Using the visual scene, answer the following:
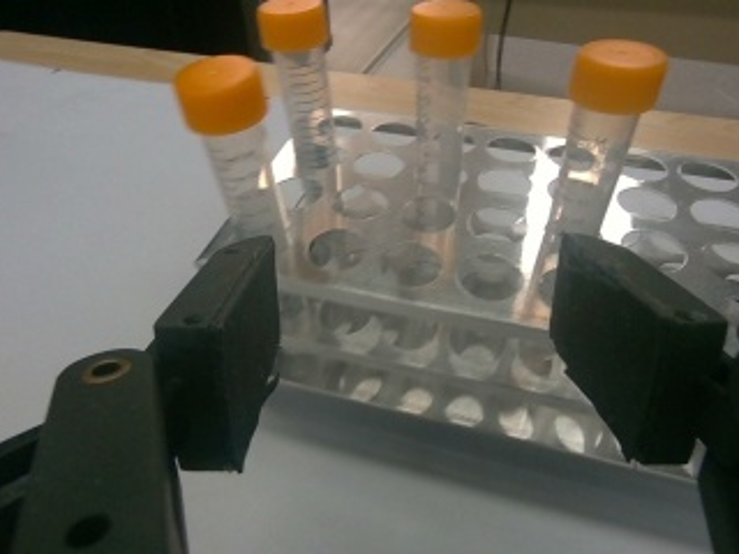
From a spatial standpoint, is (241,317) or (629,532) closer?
(241,317)

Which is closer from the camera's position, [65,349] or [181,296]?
[181,296]

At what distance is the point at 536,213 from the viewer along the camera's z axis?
163 mm

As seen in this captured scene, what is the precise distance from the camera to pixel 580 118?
125 millimetres

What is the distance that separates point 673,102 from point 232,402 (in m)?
2.106

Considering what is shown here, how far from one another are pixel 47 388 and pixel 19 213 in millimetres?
138

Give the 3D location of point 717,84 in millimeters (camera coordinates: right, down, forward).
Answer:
(1308, -726, 1845)

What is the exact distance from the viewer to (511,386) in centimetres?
15.0

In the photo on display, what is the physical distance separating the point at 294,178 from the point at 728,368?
14.5 cm

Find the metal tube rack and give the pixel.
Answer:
[606,231]

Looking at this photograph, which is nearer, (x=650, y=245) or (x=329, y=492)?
(x=650, y=245)

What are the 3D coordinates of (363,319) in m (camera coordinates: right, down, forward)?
(-0.002, 0.013, 0.156)

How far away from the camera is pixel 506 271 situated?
0.145 metres

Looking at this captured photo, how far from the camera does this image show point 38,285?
0.252m

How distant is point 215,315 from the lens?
0.075m

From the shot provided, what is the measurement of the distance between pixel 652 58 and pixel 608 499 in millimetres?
140

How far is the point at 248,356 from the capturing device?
0.084 metres

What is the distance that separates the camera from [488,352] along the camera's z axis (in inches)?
5.91
